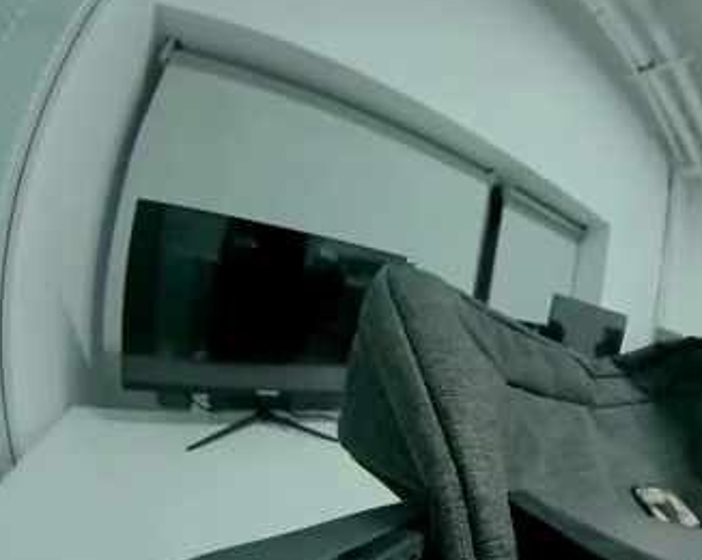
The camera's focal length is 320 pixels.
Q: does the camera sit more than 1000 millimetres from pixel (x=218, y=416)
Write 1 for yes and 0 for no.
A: 0
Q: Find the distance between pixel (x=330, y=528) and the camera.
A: ~70 millimetres.
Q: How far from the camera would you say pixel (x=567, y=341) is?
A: ~998 millimetres.
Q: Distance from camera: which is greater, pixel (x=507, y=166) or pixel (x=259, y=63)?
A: Pixel (x=507, y=166).
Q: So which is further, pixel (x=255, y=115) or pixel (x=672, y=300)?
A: Pixel (x=672, y=300).
